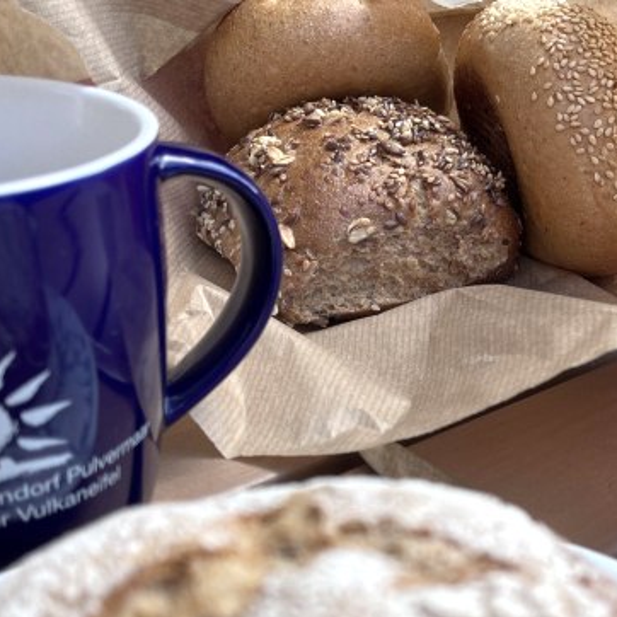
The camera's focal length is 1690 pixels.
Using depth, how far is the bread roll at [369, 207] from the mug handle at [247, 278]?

Approximately 8.7 centimeters.

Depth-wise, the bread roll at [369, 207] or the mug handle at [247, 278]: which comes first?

The mug handle.

